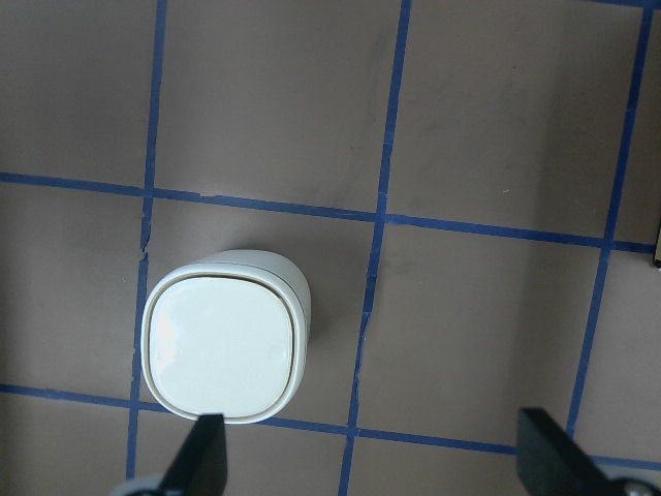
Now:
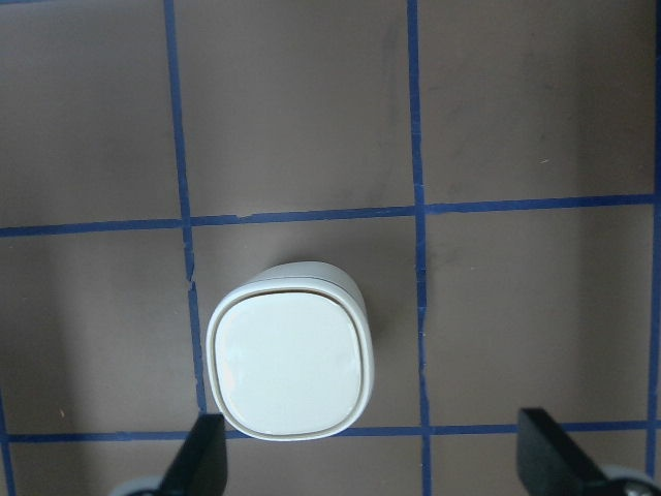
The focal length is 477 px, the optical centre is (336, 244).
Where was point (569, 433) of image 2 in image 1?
[488, 454]
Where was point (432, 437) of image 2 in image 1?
[356, 438]
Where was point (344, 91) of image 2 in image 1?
[324, 89]
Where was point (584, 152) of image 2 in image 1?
[544, 188]
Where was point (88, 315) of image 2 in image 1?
[35, 269]
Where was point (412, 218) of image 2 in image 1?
[371, 225]
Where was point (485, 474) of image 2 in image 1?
[402, 482]
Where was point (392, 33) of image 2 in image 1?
[380, 41]
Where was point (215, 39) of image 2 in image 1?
[205, 15]
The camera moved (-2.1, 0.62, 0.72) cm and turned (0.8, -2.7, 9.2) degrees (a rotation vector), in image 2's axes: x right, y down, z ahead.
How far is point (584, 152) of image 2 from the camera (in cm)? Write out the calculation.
In image 1: (544, 188)
Lens distortion: small
With the camera's turn undone = (544, 188) rotated by (-0.8, 2.7, -9.2) degrees = (559, 159)
Disparity in x = 559 - 584 = -25 px
Pixels from centre = 559 - 336 = 223 px
Depth = (focal length * move right - pixels from centre * move ahead) / disparity = (477 * (-2.1) - 223 * 0.72) / (-25) = (-1001.7 - 160.56) / (-25) = -1162.26 / (-25) = 46.5 cm
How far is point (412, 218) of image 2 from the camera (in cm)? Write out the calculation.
In image 1: (371, 225)
Lens distortion: small
With the camera's turn undone = (371, 225) rotated by (-0.8, 2.7, -9.2) degrees = (391, 224)
Disparity in x = 391 - 412 = -21 px
Pixels from centre = 391 - 336 = 55 px
Depth = (focal length * move right - pixels from centre * move ahead) / disparity = (477 * (-2.1) - 55 * 0.72) / (-21) = (-1001.7 - 39.6) / (-21) = -1041.3 / (-21) = 49.6 cm
